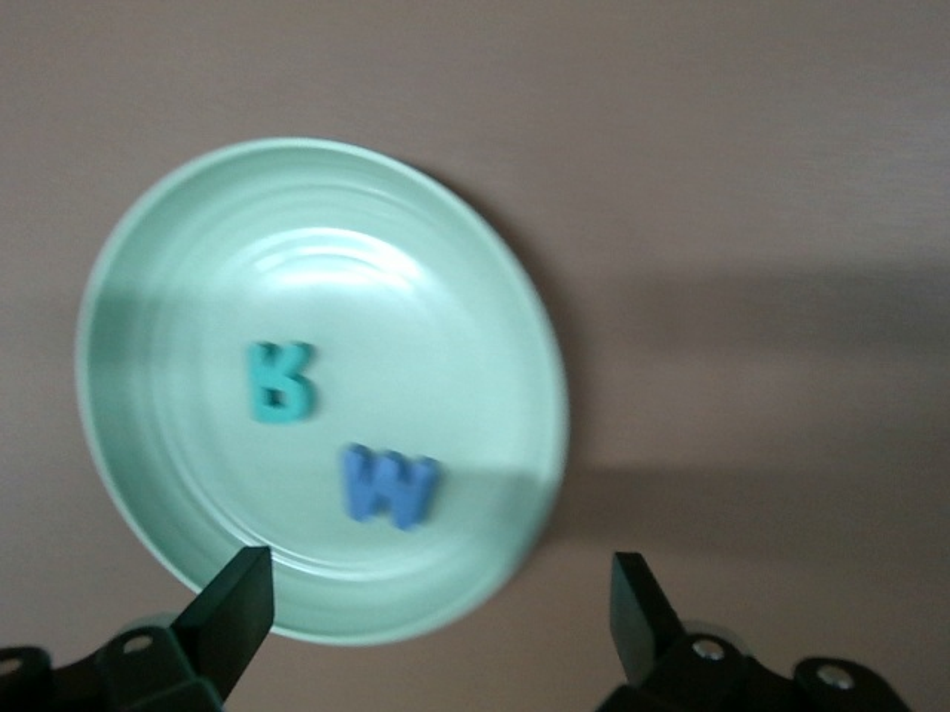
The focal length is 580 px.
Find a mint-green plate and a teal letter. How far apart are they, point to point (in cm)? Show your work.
Mint-green plate: pixel (324, 245), depth ≈ 22.7 cm
Teal letter: pixel (282, 393), depth ≈ 24.2 cm
Gap across the image ≈ 6.3 cm
Depth gap = 24.2 - 22.7 = 1.5 cm
Total distance = sqrt(gap across the image^2 + depth gap^2) = sqrt(6.3^2 + 1.5^2) = 6.5 cm
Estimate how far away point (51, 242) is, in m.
0.258
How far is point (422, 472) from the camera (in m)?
0.233
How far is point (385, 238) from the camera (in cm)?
22.0
